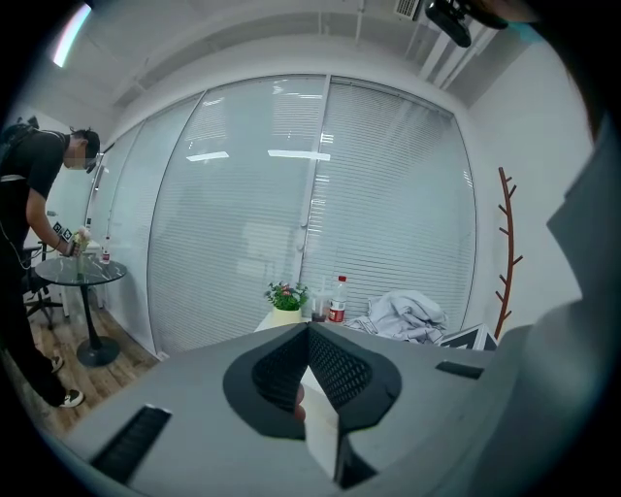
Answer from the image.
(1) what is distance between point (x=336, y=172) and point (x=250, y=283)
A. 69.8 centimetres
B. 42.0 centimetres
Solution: A
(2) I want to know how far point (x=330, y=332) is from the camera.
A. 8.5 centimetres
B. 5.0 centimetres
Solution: A
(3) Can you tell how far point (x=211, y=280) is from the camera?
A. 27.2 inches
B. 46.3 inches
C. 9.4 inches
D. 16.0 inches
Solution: A
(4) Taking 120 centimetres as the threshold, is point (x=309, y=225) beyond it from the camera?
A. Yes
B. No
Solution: B
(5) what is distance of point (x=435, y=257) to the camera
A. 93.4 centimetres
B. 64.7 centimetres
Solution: B
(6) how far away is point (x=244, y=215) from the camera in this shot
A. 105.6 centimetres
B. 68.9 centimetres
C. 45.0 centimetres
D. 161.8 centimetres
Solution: B
